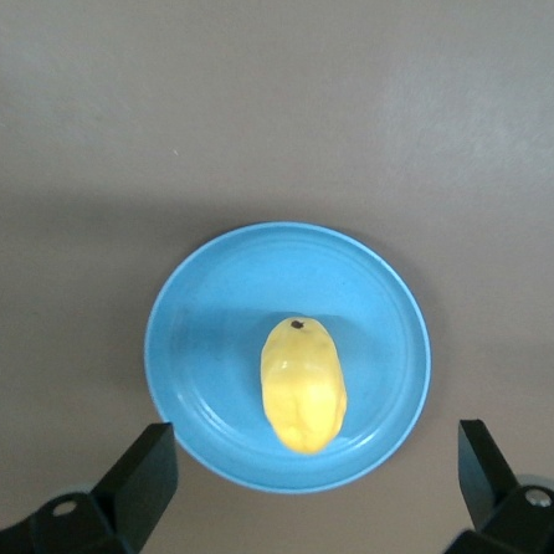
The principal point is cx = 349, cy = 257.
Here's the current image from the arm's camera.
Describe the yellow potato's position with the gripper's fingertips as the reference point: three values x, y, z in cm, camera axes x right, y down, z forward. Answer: (-1.6, 2.0, 12.2)
